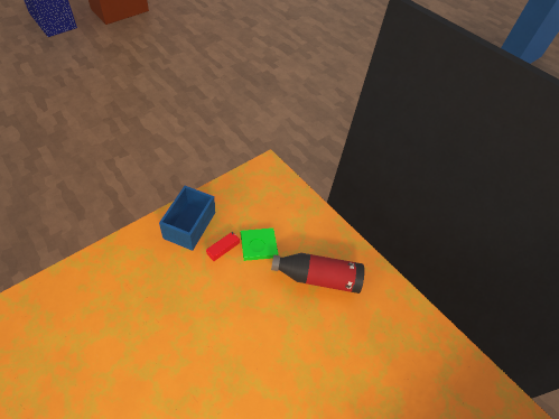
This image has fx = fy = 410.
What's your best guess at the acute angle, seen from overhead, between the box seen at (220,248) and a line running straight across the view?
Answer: Roughly 43 degrees.
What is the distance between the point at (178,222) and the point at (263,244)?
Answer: Roughly 0.186 meters.
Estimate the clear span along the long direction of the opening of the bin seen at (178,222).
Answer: Roughly 0.093 meters.
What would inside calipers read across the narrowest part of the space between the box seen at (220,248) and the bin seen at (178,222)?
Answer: Roughly 0.028 meters.
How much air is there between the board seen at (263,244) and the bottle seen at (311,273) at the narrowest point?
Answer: Roughly 0.013 meters.
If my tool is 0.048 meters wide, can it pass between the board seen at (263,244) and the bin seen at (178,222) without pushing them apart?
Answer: Yes.
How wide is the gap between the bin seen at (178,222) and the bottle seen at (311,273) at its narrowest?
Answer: Roughly 0.156 meters.
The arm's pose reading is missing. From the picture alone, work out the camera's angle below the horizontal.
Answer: Roughly 54 degrees.
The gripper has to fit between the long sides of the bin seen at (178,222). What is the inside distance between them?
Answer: Roughly 0.059 meters.
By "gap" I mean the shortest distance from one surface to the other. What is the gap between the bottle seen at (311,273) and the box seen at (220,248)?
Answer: Roughly 0.079 meters.
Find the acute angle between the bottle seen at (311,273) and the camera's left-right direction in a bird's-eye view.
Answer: Roughly 8 degrees.
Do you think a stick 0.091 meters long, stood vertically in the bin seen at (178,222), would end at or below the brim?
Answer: No.
